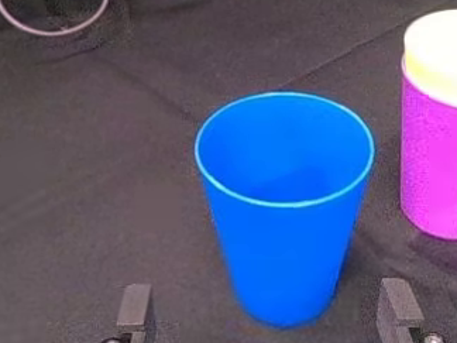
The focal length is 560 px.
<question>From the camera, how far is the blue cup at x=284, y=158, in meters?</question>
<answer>0.24 meters</answer>
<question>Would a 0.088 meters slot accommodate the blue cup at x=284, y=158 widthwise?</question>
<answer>Yes</answer>
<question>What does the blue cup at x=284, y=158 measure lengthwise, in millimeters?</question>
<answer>89 millimeters</answer>
